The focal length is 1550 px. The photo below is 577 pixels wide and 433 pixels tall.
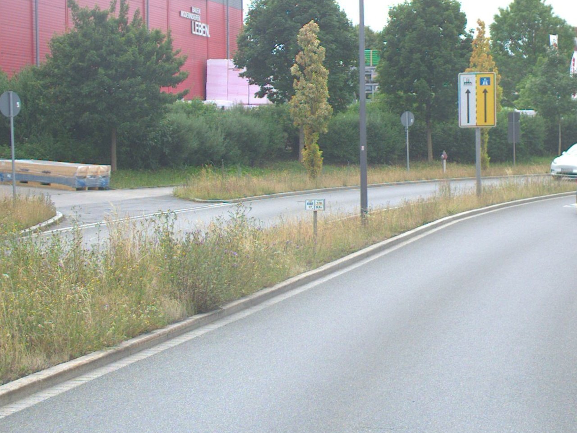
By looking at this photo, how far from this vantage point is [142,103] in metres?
54.9

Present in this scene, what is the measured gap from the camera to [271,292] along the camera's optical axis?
18438mm

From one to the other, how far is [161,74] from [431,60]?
78.5ft

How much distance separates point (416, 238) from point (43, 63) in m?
30.1

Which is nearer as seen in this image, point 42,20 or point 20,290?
point 20,290

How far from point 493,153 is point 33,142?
21.9 meters

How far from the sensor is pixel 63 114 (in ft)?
181

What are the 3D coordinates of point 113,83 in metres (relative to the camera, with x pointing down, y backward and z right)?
(-4.57, -53.65, -6.08)

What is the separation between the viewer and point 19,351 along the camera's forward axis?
12.1 meters

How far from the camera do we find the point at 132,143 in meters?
56.9

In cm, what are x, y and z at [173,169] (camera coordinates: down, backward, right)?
(-176, -5920, -442)

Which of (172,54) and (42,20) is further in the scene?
(42,20)

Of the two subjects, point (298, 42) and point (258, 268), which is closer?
point (258, 268)

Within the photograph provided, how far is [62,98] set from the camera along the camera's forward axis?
55623 millimetres

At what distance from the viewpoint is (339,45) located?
217ft

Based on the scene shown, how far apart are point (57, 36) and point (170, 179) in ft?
42.4

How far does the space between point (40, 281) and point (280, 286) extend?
563cm

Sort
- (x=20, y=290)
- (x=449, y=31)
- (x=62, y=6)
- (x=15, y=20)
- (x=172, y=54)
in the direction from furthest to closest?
(x=449, y=31) → (x=62, y=6) → (x=15, y=20) → (x=172, y=54) → (x=20, y=290)

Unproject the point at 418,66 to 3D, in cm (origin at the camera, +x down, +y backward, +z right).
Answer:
(-734, -7596, 641)

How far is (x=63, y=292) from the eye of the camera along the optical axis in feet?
44.4

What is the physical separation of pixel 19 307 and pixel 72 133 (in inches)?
1850

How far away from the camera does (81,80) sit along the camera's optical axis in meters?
53.7

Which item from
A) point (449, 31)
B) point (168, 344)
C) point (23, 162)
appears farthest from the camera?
point (449, 31)
